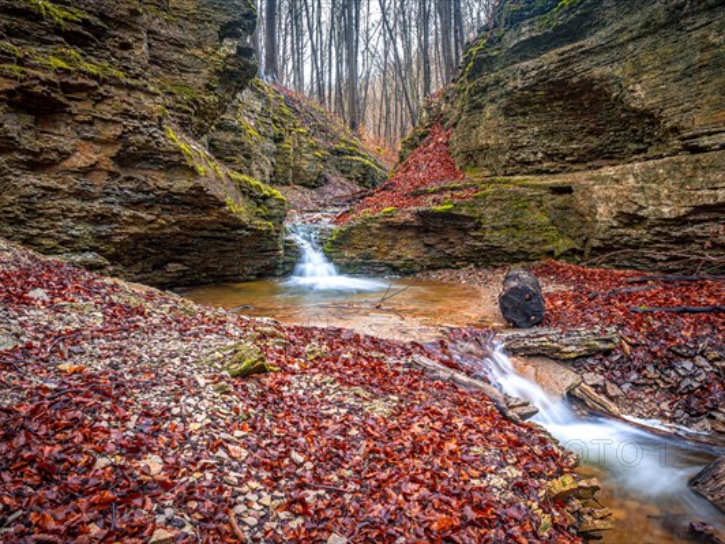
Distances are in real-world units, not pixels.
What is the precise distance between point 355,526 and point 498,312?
21.9ft

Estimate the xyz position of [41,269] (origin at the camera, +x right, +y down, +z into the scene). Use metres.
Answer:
(-5.14, -0.05, 6.21)

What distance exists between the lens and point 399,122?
130 ft

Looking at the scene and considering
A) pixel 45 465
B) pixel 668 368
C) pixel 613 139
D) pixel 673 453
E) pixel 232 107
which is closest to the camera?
pixel 45 465

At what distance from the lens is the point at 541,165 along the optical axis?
13.1 m

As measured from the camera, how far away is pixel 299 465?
316 centimetres

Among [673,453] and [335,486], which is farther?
[673,453]

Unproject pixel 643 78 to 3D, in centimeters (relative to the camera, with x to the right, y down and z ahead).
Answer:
(778, -535, 1044)

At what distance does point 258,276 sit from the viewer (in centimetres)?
1308

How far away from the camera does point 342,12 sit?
96.2 feet

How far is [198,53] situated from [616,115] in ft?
41.3

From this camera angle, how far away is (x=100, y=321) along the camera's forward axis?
16.0ft

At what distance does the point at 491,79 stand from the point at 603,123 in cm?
459

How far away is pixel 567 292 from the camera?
9190 mm

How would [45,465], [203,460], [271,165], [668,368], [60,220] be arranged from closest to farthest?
1. [45,465]
2. [203,460]
3. [668,368]
4. [60,220]
5. [271,165]

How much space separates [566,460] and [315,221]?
14142 millimetres

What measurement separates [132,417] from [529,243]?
471 inches

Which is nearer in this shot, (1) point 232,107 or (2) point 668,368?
(2) point 668,368

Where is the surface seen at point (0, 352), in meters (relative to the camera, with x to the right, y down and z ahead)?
(-3.29, 0.73, 3.53)

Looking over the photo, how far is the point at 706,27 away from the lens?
9353 millimetres

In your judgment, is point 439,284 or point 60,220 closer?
point 60,220

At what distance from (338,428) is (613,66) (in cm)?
1301

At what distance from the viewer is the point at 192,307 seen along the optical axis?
650 centimetres
